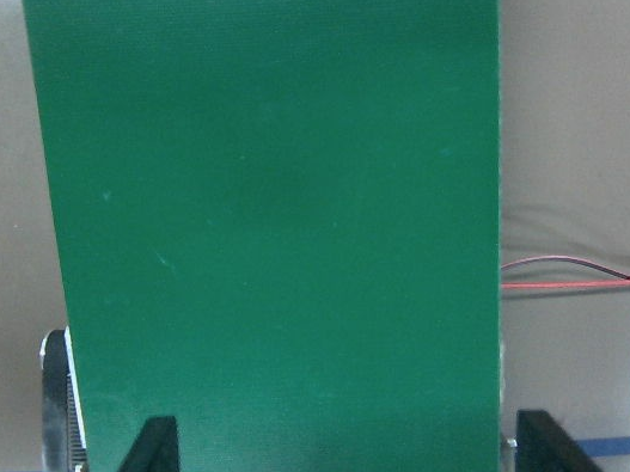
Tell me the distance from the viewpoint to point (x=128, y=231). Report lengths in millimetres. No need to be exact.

184 mm

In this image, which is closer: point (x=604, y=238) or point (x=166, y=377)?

Point (x=166, y=377)

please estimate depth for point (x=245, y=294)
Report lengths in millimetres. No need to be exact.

190 mm

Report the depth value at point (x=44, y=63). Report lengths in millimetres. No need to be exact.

171 mm

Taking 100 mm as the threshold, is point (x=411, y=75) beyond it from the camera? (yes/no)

Yes

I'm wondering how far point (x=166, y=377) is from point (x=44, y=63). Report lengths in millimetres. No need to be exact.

111 mm

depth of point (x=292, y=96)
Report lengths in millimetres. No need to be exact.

177 mm

